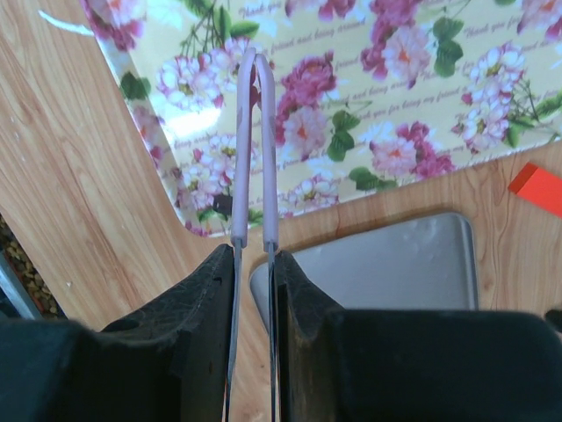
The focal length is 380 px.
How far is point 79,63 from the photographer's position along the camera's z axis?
0.783 ft

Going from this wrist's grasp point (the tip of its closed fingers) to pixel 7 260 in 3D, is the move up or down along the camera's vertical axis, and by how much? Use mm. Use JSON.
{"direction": "down", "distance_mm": 25}

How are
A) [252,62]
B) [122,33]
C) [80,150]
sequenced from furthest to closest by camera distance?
[80,150]
[122,33]
[252,62]

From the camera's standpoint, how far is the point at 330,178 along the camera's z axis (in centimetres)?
28.0

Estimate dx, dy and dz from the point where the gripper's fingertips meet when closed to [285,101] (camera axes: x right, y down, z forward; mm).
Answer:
(14, -91, 104)

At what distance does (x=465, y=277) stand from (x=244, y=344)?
20.7cm

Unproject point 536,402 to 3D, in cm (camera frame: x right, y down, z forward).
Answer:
(2.0, 1.5, 3.0)

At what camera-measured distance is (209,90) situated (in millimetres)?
248

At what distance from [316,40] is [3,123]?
0.220 m

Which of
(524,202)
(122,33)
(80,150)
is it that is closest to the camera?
(122,33)

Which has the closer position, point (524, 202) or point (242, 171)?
point (242, 171)

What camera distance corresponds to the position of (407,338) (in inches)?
1.31

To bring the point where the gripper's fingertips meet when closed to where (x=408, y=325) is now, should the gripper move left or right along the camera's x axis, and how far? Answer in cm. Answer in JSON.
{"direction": "right", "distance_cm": 2.2}

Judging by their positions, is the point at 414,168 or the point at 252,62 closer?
the point at 252,62

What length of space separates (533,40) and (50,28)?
0.309 metres

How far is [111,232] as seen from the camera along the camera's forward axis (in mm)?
293

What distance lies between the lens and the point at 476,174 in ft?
0.953

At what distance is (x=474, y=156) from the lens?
0.270 meters

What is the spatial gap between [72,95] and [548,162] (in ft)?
1.141

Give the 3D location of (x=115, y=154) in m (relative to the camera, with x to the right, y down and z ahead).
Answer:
(-0.119, -0.041, 0.266)

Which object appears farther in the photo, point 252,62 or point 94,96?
point 94,96

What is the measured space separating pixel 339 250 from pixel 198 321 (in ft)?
0.791

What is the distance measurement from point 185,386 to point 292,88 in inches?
8.59

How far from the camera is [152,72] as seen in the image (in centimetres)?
24.1

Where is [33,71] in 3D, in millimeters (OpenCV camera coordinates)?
(-162, -91, 239)

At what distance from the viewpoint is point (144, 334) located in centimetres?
6.5

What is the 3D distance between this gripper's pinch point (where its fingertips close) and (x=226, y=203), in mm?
140
